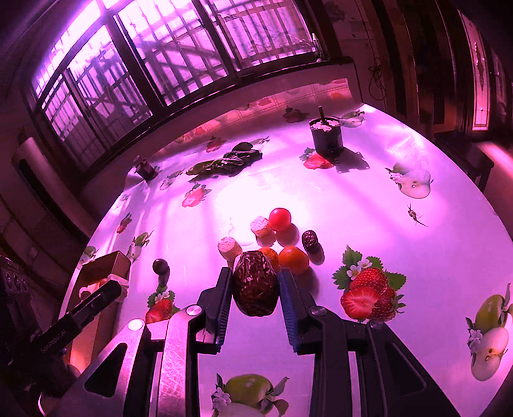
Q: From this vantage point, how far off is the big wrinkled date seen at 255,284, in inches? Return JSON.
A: {"estimate_in": 4.1}
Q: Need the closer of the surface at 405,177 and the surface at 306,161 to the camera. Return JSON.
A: {"estimate": "surface at 405,177"}
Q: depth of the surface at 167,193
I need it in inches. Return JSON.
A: {"estimate_in": 18.9}
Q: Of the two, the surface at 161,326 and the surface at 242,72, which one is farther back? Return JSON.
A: {"estimate": "surface at 242,72"}
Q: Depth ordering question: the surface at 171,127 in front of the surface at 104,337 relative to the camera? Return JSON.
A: {"estimate": false}
